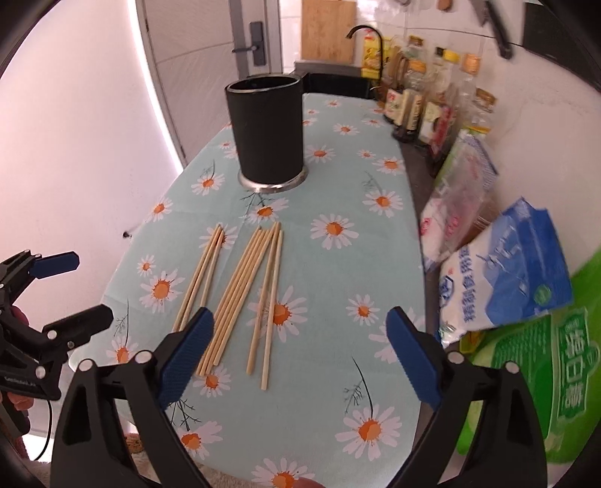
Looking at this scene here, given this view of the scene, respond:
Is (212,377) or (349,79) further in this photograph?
(349,79)

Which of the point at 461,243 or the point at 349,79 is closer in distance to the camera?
the point at 461,243

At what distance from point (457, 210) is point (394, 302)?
125 millimetres

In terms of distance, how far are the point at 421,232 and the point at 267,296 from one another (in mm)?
220

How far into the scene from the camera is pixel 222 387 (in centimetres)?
19.2

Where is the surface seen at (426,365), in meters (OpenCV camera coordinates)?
(0.045, 0.041, 0.064)

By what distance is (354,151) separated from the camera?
414mm

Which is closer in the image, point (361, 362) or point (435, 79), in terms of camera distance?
point (361, 362)

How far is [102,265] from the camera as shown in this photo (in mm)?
1085

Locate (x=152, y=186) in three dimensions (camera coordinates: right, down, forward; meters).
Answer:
(-1.104, -0.470, 1.443)

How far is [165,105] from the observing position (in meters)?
1.18

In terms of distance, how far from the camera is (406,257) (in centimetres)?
27.2

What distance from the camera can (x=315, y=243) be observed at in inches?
11.41

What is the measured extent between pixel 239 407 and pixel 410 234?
29.7cm

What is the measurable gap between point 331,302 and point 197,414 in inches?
7.48

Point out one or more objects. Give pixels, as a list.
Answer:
- green bag [544, 360]

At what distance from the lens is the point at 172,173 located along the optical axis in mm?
1622

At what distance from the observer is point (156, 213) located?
333 millimetres
